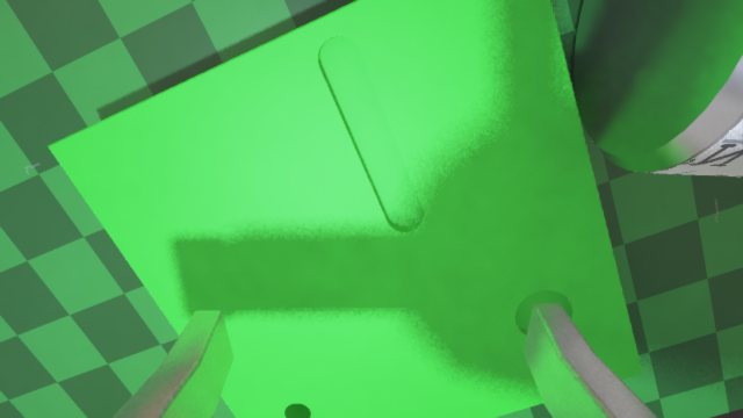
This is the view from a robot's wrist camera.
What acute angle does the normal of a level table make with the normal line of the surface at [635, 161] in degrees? 80 degrees
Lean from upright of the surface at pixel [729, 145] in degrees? 47 degrees
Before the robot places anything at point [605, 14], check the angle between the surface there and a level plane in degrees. 90 degrees
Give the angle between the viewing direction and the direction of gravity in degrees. 21 degrees
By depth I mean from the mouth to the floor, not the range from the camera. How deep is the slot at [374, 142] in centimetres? 0.3 centimeters
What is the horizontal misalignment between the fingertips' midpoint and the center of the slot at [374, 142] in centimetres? 5.6 centimeters
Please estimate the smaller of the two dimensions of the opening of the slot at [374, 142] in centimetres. 1.3 centimeters
